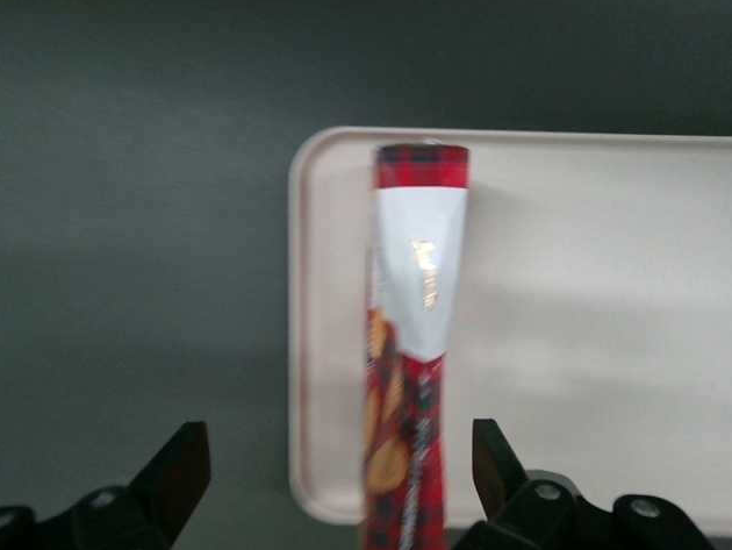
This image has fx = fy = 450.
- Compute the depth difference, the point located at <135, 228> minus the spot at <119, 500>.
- 20.4 centimeters.
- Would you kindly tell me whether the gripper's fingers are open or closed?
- Open, spread apart
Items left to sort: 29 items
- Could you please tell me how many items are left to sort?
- There are 29 items left to sort.
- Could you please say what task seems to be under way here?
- Picking up or placing a package
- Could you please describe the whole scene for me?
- A long package with a red and black plaid pattern, a white panel and pictures of round golden-brown food lies over a pale, round-cornered tray. The tray rests on a plain dark grey-green surface. Two black gripper fingers reach in from the bottom of the view.
